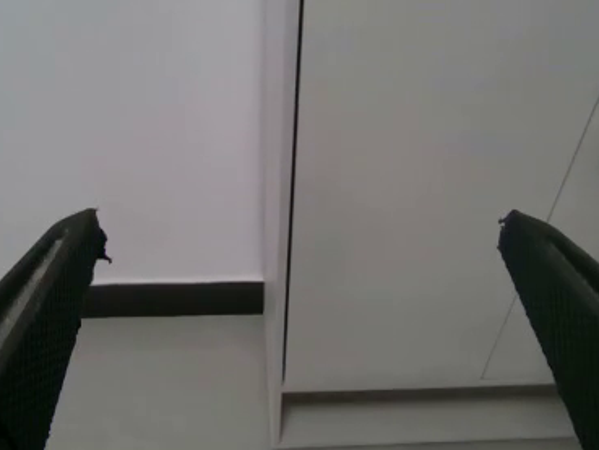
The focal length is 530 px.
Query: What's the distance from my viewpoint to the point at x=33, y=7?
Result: 512mm
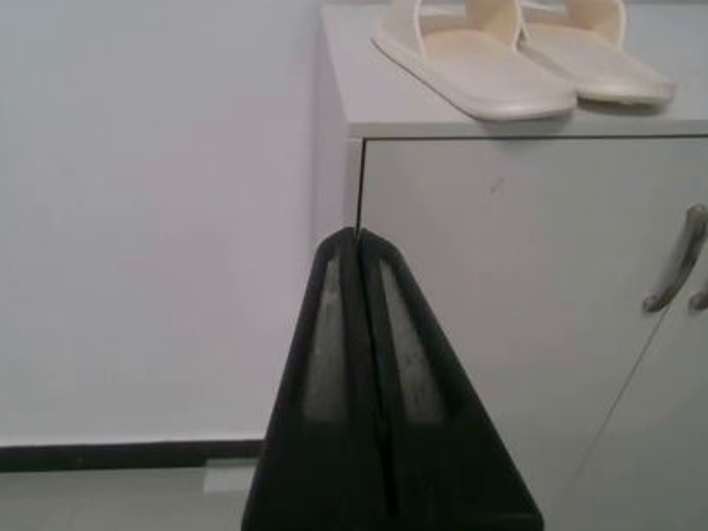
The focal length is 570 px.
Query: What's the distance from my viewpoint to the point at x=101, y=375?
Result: 676mm
